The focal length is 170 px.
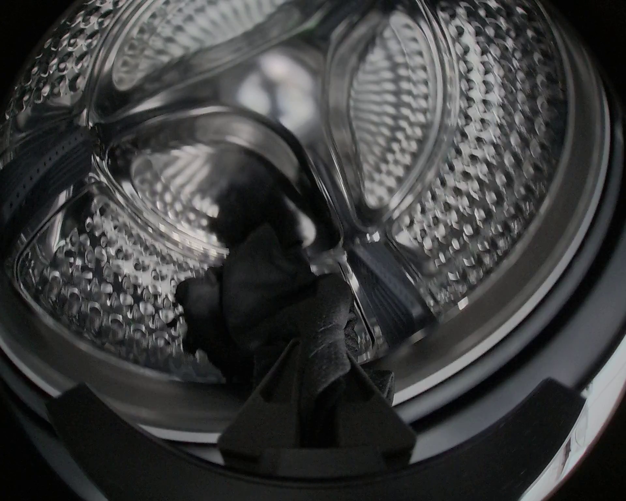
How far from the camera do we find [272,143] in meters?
0.164

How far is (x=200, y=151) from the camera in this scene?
15.0 cm

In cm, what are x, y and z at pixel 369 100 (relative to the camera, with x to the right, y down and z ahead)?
(6.3, -17.0, 14.9)

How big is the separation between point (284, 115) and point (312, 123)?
3.0cm

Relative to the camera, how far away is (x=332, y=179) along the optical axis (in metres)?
0.206

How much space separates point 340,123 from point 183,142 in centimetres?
17.4

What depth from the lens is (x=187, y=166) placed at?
157mm

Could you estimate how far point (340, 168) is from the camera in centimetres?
20.0

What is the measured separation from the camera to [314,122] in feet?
0.502

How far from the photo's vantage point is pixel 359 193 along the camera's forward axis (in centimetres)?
23.9

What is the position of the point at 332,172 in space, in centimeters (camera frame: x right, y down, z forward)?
(2.2, -9.7, 20.0)

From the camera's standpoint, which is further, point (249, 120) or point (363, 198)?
point (363, 198)

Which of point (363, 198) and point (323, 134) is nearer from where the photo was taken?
point (323, 134)

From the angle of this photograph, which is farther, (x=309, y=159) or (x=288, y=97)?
(x=309, y=159)

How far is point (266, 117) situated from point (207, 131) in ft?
0.210

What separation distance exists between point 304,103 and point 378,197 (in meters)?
0.170

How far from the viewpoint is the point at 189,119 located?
12.1 centimetres

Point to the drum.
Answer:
(496, 163)
